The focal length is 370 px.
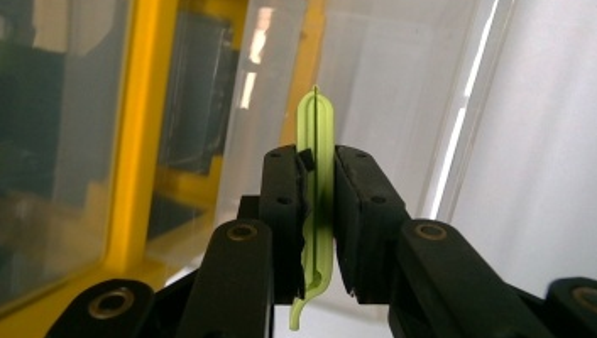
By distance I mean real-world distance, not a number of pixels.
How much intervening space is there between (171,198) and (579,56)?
301 mm

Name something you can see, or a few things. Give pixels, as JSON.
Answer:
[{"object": "thin green strip", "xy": [315, 127]}]

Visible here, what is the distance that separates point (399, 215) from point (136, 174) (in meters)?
0.090

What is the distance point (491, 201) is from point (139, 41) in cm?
28.0

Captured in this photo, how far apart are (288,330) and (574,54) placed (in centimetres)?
32.9

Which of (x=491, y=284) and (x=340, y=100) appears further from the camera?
(x=340, y=100)

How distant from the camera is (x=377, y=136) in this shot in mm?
309

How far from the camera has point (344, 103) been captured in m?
0.312

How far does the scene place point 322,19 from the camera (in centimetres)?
29.3

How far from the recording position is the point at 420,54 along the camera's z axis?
293 mm

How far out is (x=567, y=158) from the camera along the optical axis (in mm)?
279

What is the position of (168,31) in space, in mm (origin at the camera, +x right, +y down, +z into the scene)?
(-44, -46, 122)

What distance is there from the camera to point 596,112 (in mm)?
271

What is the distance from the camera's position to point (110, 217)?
127mm

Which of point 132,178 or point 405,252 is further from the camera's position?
point 132,178

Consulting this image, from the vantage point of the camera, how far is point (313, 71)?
1.003 ft

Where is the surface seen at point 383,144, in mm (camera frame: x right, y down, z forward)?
(70, -20, 309)

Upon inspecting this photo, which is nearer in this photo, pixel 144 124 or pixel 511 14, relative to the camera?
pixel 144 124
